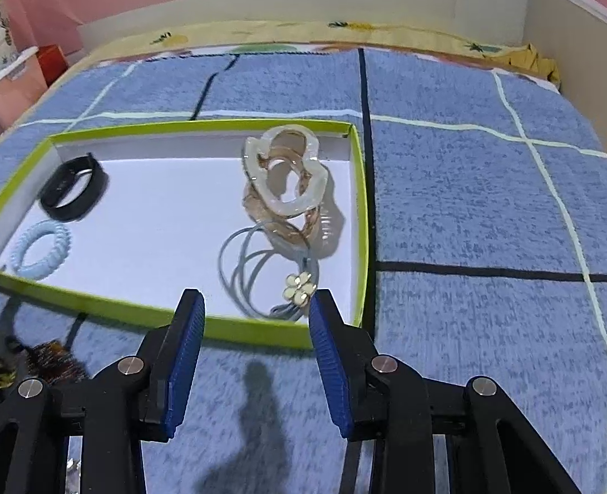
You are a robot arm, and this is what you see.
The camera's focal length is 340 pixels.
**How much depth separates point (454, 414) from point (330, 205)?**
Point (330, 205) is farther by 15.3 cm.

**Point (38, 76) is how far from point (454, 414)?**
About 168.0 cm apart.

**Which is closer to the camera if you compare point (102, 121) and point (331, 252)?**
point (331, 252)

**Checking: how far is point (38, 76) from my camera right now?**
Approximately 101.1 cm.

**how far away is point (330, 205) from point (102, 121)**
approx 26.7 cm

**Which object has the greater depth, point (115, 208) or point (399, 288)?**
The more distant is point (115, 208).

